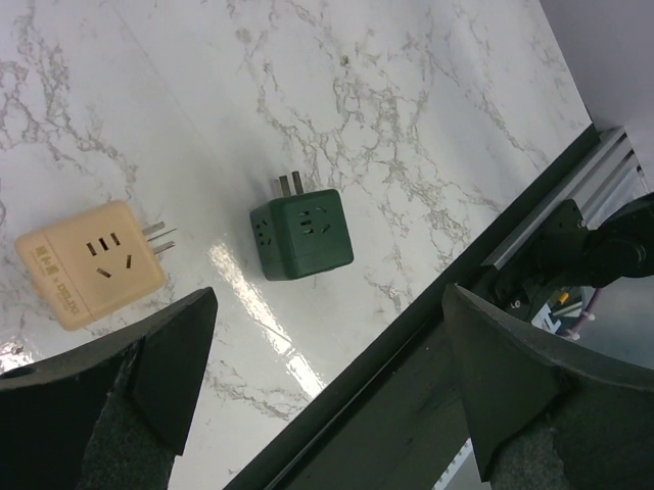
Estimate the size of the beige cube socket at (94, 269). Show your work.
Actual size ≈ 5.5 cm
Opposite edges: (69, 219), (115, 311)
Size in the image = √((115 - 69)² + (311 - 219)²) = 103 px
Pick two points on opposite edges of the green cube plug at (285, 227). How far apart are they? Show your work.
Actual size ≈ 7.1 cm
Opposite edges: (253, 235), (344, 214)
Size in the image = √((344 - 253)² + (235 - 214)²) = 93 px
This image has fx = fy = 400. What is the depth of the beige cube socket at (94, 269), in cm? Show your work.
Distance = focal length · actual size / size in the image = 400 · 5.5 / 103 = 21.4 cm
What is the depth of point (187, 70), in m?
0.30
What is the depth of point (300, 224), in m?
0.28
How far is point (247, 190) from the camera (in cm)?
31.9
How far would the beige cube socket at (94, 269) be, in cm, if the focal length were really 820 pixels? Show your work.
Distance = focal length · actual size / size in the image = 820 · 5.5 / 103 = 43.8 cm
